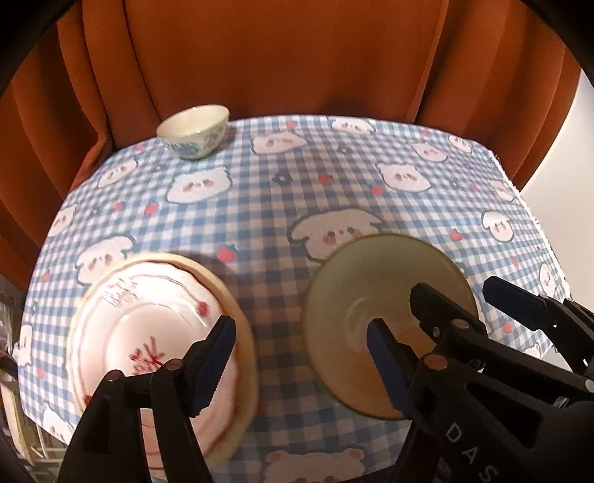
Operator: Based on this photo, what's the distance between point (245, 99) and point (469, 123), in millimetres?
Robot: Between point (245, 99) and point (469, 123), the distance is 633 millimetres.
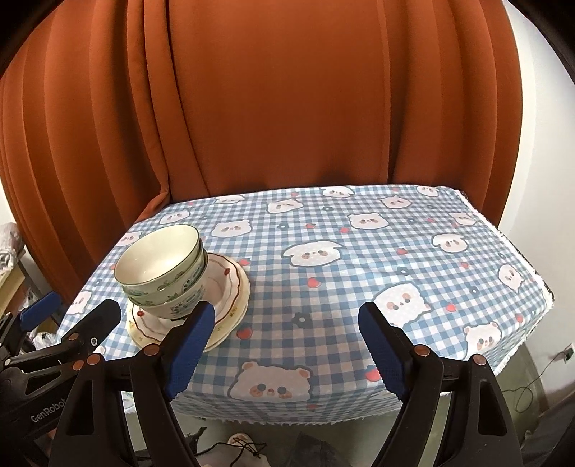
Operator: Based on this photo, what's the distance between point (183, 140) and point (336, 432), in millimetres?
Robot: Between point (183, 140) and point (336, 432), the distance is 1225 millimetres.
